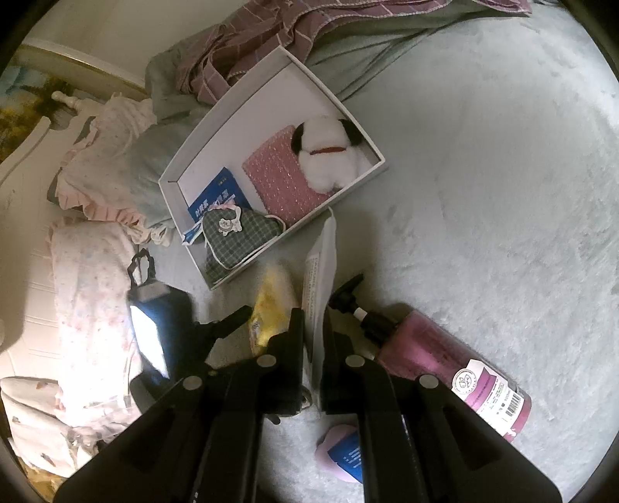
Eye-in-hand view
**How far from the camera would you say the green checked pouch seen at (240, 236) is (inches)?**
9.9 in

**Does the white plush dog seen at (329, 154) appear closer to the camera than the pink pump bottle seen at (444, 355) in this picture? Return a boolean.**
false

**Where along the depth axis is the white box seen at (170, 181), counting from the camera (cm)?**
32.5 cm

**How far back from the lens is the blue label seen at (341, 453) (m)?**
0.161 m

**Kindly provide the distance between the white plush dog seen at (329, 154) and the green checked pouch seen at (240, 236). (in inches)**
5.0 in

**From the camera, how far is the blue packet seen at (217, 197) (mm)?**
303 mm

